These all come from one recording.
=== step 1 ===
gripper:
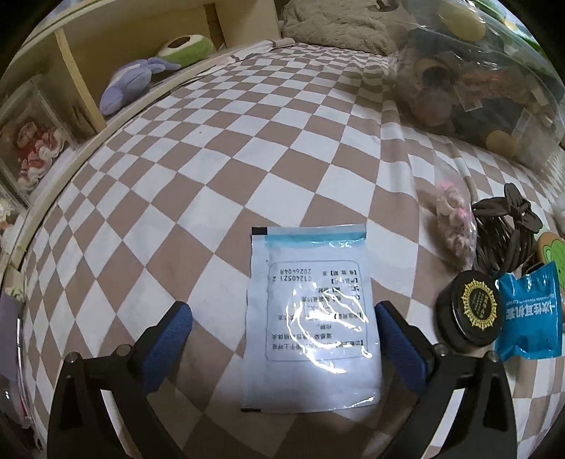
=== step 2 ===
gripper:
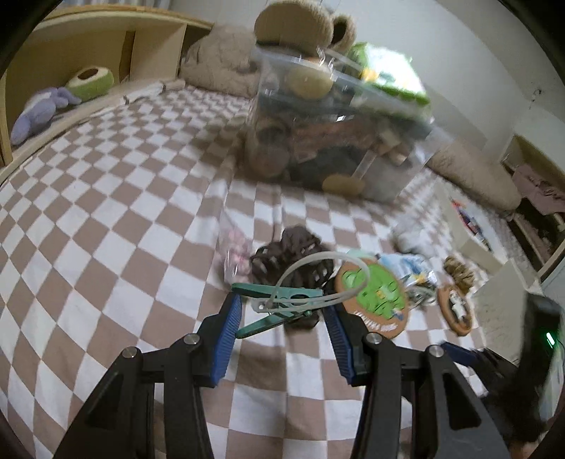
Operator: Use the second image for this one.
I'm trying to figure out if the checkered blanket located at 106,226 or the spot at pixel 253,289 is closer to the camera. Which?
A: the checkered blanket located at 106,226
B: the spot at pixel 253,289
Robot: B: the spot at pixel 253,289
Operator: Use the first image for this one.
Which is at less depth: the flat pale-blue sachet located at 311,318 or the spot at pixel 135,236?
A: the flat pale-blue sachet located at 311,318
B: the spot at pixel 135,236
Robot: A: the flat pale-blue sachet located at 311,318
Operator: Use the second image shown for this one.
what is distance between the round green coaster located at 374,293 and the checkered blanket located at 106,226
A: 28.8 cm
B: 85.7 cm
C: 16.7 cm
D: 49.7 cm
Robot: A: 28.8 cm
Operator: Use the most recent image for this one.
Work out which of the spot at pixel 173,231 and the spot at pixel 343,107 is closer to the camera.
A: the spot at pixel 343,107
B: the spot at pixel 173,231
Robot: B: the spot at pixel 173,231
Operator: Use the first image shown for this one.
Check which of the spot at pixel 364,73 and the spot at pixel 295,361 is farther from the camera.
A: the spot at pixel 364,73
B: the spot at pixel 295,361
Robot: A: the spot at pixel 364,73
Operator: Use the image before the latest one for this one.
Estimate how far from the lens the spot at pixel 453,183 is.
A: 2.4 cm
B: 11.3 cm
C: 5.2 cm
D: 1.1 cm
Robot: B: 11.3 cm
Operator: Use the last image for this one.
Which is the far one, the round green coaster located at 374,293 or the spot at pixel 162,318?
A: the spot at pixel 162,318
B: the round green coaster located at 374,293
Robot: B: the round green coaster located at 374,293
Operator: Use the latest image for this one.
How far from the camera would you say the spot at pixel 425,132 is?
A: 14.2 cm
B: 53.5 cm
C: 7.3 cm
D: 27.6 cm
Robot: D: 27.6 cm
